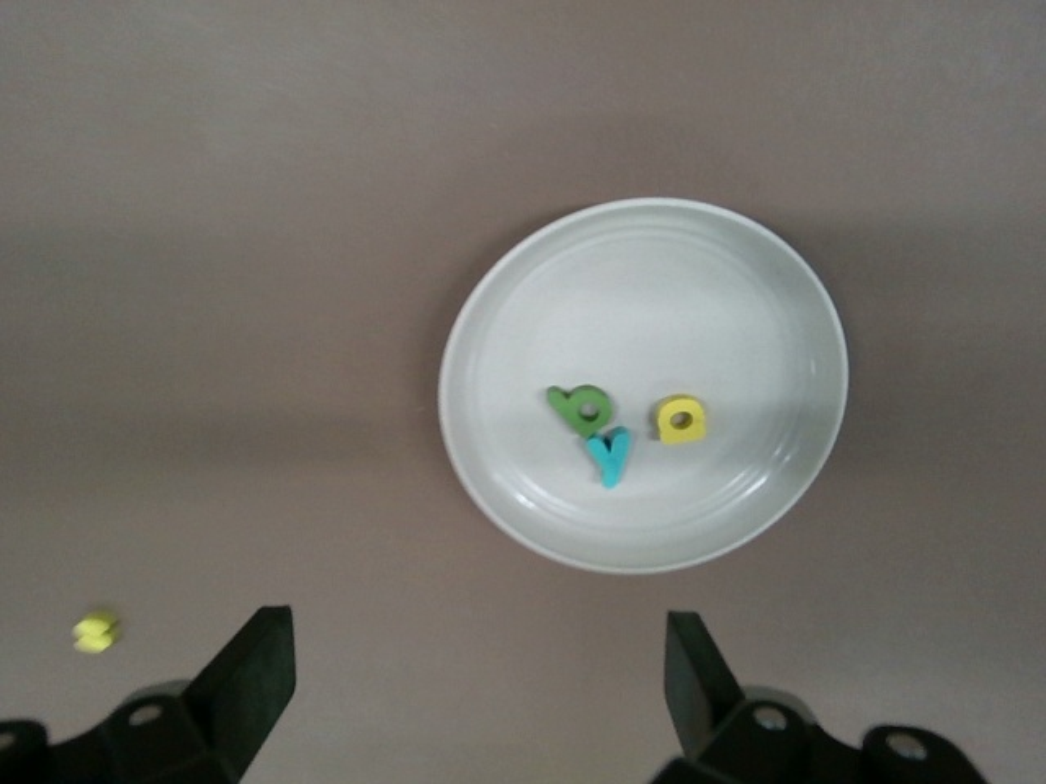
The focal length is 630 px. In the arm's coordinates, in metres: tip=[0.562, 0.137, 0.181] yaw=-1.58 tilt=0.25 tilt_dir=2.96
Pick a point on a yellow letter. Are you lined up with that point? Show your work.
Yellow letter: at (679, 420)
Going straight down, the gripper lands at: (516, 389)
Error right in the image ≈ 0.086 m
Error up in the image ≈ -0.019 m
Image right, in the arm's axes = (cos(yaw), sin(yaw)) = (cos(-1.58), sin(-1.58)) = (-0.009, -1.000)
Image up, in the arm's axes = (-sin(yaw), cos(yaw)) = (1.000, -0.009)
Move = error right × image right + error up × image up = 0.086 × (-0.009, -1.000) + (-0.019) × (1.000, -0.009) = (-0.020, -0.086) m
Goal = tip + move = (0.562, 0.137) + (-0.020, -0.086) = (0.542, 0.051) m
Distance to move = √((-0.020)² + (-0.086)²) = 0.088 m
Lined up (within 0.02 m)? 0.088 ≥ 0.02, so no
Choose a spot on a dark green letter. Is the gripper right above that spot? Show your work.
Dark green letter: at (581, 407)
Going straight down, the gripper lands at: (516, 389)
Error right in the image ≈ 0.033 m
Error up in the image ≈ -0.011 m
Image right, in the arm's axes = (cos(yaw), sin(yaw)) = (cos(-1.58), sin(-1.58)) = (-0.009, -1.000)
Image up, in the arm's axes = (-sin(yaw), cos(yaw)) = (1.000, -0.009)
Move = error right × image right + error up × image up = 0.033 × (-0.009, -1.000) + (-0.011) × (1.000, -0.009) = (-0.011, -0.033) m
Goal = tip + move = (0.562, 0.137) + (-0.011, -0.033) = (0.551, 0.104) m
Distance to move = √((-0.011)² + (-0.033)²) = 0.035 m
Lined up (within 0.02 m)? 0.035 ≥ 0.02, so no
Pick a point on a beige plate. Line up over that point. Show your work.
Beige plate: at (654, 263)
Going straight down, the gripper lands at: (516, 389)
Error right in the image ≈ 0.067 m
Error up in the image ≈ 0.065 m
Image right, in the arm's axes = (cos(yaw), sin(yaw)) = (cos(-1.58), sin(-1.58)) = (-0.009, -1.000)
Image up, in the arm's axes = (-sin(yaw), cos(yaw)) = (1.000, -0.009)
Move = error right × image right + error up × image up = 0.067 × (-0.009, -1.000) + 0.065 × (1.000, -0.009) = (0.064, -0.068) m
Goal = tip + move = (0.562, 0.137) + (0.064, -0.068) = (0.626, 0.069) m
Distance to move = √(0.064² + (-0.068)²) = 0.093 m
Lined up to begin with (within 0.02 m)? 0.093 ≥ 0.02, so no
